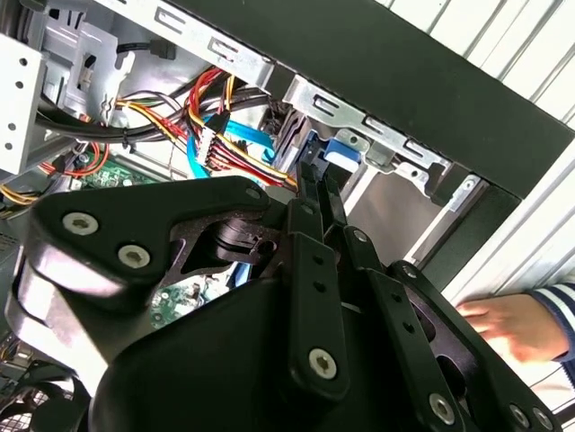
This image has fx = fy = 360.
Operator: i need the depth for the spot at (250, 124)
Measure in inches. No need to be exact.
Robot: Its depth is about 12 in.
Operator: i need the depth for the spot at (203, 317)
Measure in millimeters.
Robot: About 74 mm from the camera.
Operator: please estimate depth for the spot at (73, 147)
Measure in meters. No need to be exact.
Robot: Its depth is about 0.29 m.
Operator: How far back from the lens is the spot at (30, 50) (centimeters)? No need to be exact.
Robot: That's 14 cm.
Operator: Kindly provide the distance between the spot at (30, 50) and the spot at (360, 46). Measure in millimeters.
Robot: Roughly 133 mm in a straight line.
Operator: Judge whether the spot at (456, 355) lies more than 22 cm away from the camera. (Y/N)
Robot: N
